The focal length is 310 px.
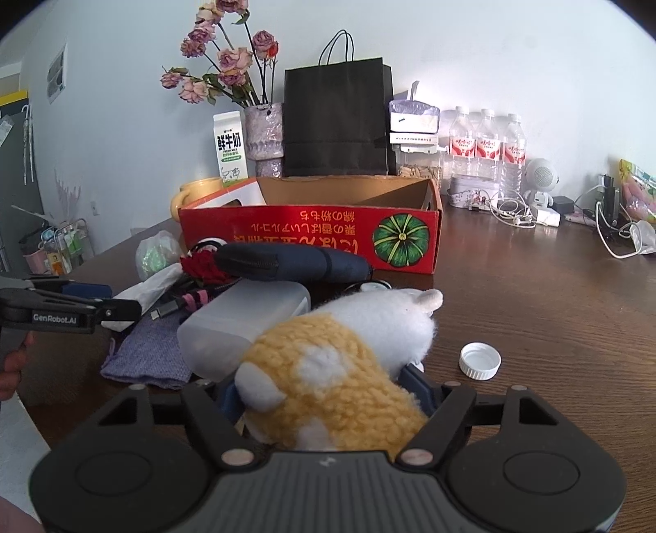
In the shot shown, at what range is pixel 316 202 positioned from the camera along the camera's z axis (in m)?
0.541

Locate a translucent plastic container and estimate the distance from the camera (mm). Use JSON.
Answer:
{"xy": [242, 320], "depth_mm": 176}

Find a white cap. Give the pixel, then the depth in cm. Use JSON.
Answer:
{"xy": [479, 360], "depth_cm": 18.9}

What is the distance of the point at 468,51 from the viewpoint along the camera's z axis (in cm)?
48.9

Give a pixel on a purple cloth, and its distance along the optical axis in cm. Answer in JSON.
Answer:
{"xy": [143, 352], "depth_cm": 21.0}

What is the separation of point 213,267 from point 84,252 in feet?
6.226

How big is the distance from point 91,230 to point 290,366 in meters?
1.991

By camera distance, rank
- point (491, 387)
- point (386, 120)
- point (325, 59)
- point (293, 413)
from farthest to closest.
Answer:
point (325, 59) > point (386, 120) > point (491, 387) > point (293, 413)

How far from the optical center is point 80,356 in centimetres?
21.7

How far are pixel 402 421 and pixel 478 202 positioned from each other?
59.6 centimetres

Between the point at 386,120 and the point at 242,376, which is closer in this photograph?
the point at 242,376

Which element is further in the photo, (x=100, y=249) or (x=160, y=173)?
(x=100, y=249)

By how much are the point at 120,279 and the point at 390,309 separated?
39.2 centimetres

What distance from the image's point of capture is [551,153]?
0.534 meters

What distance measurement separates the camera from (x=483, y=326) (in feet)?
0.769

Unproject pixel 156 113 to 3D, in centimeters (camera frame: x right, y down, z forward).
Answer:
(-66.7, -70.4, 88.2)

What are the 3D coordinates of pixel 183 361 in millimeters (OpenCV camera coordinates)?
(-104, 47, 199)

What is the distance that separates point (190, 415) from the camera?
0.071 metres

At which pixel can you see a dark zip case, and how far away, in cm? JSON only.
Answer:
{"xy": [287, 258], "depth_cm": 21.0}

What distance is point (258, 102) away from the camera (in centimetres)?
65.1

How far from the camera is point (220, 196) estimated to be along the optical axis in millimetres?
448
